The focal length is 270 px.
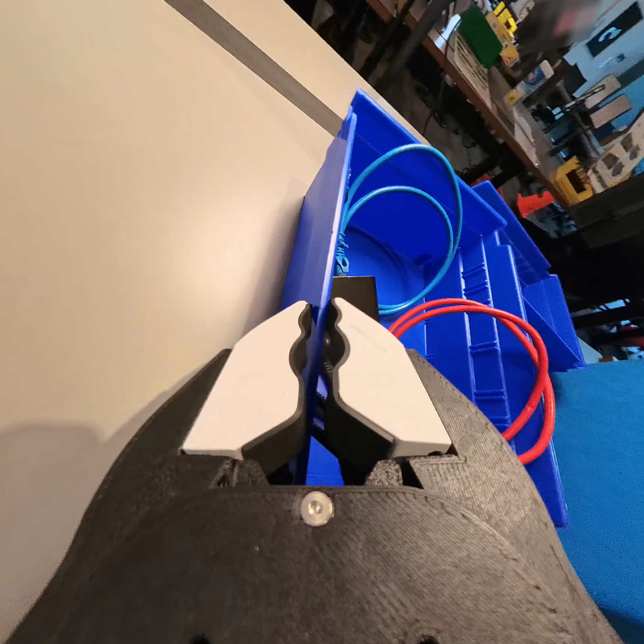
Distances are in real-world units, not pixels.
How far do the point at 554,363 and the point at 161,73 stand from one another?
0.634m

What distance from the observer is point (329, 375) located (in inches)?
6.73

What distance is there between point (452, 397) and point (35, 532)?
0.635ft

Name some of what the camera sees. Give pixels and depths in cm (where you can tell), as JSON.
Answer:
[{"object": "coiled red ethernet cord", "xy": [543, 371]}, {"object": "blue bin", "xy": [488, 348], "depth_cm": 26.3}, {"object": "black switch", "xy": [355, 289], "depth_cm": 20.3}, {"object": "coiled light-blue ethernet cord", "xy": [446, 209]}]

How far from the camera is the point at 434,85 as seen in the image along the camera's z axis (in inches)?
52.81

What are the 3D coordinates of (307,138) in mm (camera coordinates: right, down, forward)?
(-17, -216, 319)

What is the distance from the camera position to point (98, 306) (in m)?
0.164

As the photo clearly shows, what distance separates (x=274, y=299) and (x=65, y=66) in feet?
0.726

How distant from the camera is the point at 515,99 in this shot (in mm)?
1505

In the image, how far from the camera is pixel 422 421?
0.230ft

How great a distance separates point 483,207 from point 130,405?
353mm

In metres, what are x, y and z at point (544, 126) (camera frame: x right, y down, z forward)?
(3.089, -2.716, 3.756)

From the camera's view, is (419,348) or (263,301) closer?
(263,301)

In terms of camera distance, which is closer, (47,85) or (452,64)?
(47,85)

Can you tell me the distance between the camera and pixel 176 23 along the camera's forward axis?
0.858ft

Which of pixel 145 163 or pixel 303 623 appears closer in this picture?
pixel 303 623

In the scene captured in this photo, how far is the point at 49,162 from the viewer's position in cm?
17.2

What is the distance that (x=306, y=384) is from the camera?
12.3 cm
